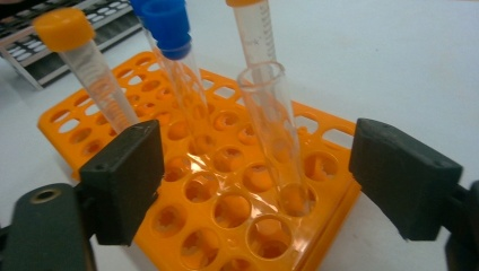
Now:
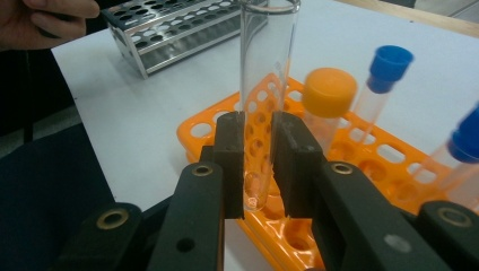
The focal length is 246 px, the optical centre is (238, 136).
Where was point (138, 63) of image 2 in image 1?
[25, 76]
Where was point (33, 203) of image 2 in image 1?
out of view
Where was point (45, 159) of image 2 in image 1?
out of view
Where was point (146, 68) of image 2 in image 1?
[37, 79]
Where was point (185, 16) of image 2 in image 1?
hidden
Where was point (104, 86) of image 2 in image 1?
out of view
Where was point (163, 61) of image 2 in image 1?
[56, 70]
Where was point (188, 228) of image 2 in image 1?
on the gripper
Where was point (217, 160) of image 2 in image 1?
on the gripper
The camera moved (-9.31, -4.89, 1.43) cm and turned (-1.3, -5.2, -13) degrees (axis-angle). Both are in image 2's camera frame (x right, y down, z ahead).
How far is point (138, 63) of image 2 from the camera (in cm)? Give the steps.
Same point in image 1: (25, 76)
Lens distortion: small
Without the rotation = (25, 76) rotated by (1.3, 5.2, 13) degrees = (78, 33)
Shift in x = 78 − 138 = -60 px
Pixels from centre = 78 − 238 = -160 px
Depth = (focal length × move right − pixels from centre × move ahead) / shift = (246 × (-9.31) − (-160) × 1.43) / (-60) = (-2290.26 − (-228.8)) / (-60) = -2061.46 / (-60) = 34.4 cm
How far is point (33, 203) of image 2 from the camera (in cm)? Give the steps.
Same point in image 1: out of view, so can't triangulate
Depth ≈ 27.3 cm
